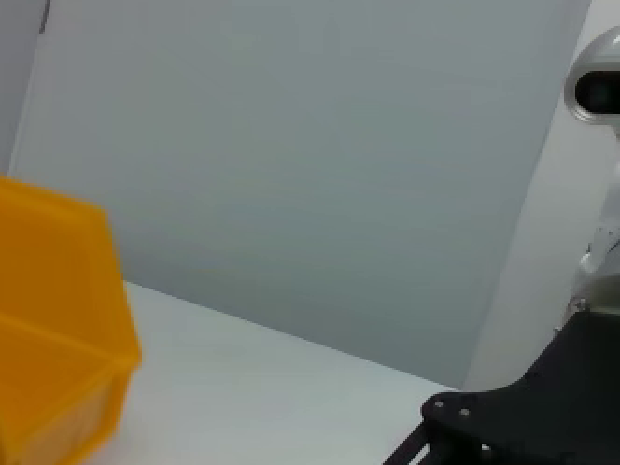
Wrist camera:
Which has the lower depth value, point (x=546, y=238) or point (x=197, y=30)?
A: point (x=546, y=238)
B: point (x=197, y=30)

B

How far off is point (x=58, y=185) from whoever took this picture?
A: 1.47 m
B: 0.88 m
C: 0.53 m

B

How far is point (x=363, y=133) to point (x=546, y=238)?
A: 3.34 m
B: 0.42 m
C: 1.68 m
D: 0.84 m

C

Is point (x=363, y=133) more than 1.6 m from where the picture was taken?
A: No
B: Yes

A

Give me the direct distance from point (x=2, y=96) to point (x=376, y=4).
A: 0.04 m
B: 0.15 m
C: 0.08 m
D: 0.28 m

D

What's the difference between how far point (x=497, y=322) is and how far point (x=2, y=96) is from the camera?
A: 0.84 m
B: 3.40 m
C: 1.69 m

C

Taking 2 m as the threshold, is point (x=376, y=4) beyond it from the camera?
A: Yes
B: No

B

